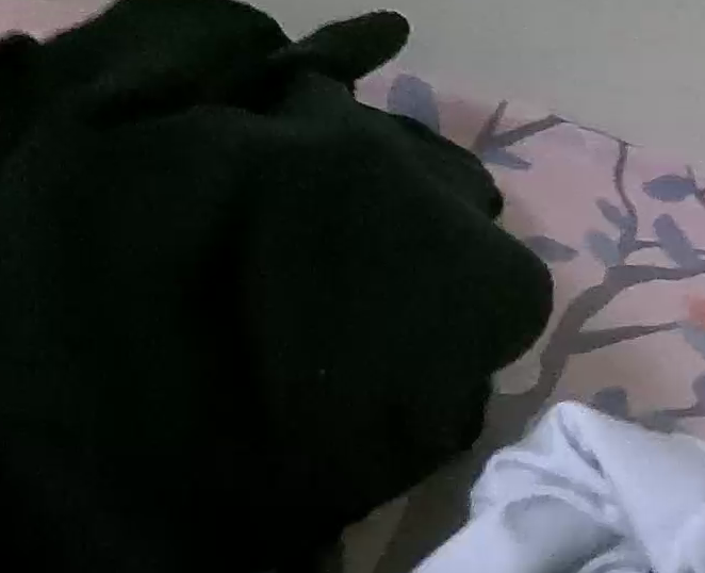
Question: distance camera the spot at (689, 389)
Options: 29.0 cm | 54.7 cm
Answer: 29.0 cm

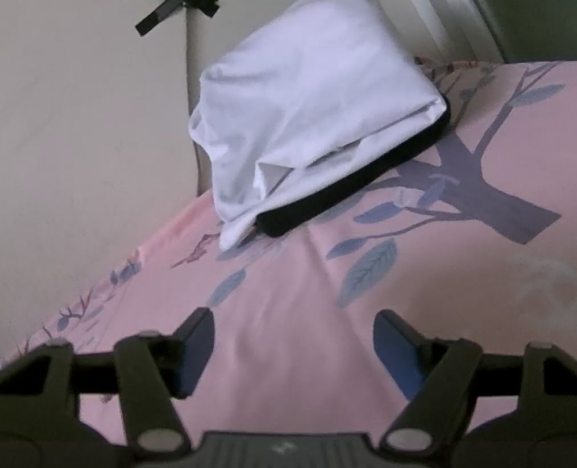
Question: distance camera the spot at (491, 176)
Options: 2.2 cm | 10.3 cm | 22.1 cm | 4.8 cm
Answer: 22.1 cm

